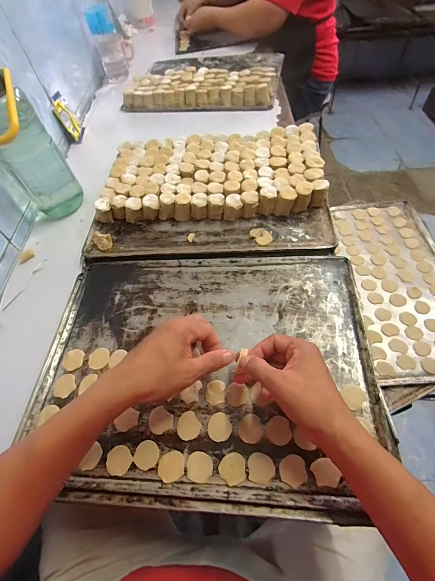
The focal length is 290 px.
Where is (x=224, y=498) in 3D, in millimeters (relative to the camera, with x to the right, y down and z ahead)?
(7, 225, 315)

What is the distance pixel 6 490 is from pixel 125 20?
1746mm

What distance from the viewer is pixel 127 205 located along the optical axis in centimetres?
55.8

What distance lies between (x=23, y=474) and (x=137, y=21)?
175.1 centimetres

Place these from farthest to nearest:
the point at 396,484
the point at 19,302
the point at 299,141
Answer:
the point at 299,141, the point at 19,302, the point at 396,484

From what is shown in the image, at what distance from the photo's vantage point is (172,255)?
0.524m

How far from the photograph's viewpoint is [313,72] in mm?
1157

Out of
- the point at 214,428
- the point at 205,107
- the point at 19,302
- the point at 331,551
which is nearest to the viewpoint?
the point at 214,428

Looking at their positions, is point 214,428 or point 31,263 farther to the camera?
point 31,263

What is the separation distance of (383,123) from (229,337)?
2.658 m

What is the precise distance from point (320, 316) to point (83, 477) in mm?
369

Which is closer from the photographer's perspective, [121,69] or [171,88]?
[171,88]

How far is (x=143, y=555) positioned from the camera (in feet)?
1.431

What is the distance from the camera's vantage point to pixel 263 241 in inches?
20.17

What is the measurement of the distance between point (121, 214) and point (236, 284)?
285 millimetres

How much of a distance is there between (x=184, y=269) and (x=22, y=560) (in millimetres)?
572

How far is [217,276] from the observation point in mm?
490

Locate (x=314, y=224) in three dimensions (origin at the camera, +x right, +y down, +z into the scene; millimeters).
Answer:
(175, -120, 525)

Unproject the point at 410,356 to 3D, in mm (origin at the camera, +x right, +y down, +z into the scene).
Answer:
(366, 126, 551)

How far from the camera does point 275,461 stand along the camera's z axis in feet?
1.100

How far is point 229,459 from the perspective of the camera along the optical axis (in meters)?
0.342

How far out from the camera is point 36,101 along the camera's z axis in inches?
27.09

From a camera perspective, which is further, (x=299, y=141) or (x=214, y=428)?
(x=299, y=141)
